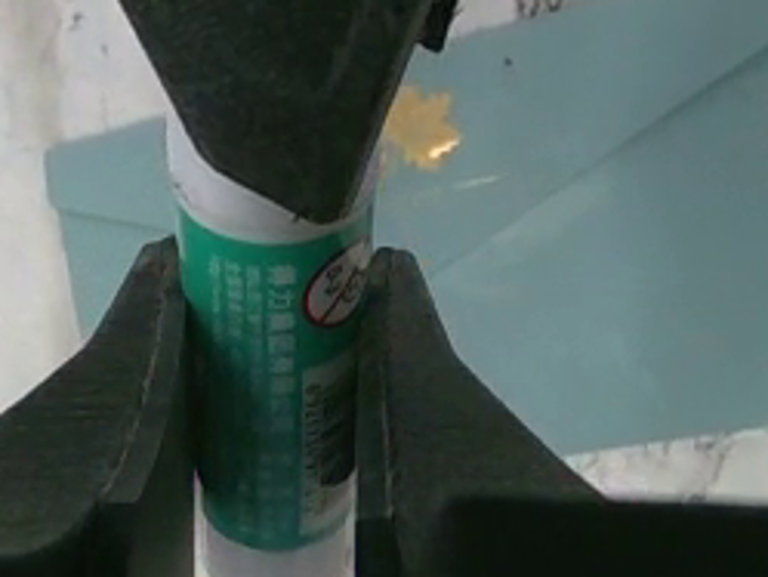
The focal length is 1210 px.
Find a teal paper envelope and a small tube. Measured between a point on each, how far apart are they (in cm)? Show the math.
Teal paper envelope: at (640, 232), depth ≈ 29.9 cm
Small tube: at (269, 279), depth ≈ 11.2 cm
Gap in the image plane ≈ 8.1 cm
Depth gap = 29.9 - 11.2 = 18.7 cm
Distance = sqrt(gap in the image plane^2 + depth gap^2) = sqrt(8.1^2 + 18.7^2) = 20.4 cm
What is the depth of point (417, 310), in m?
0.12
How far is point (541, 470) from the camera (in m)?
0.08
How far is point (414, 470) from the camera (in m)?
0.08
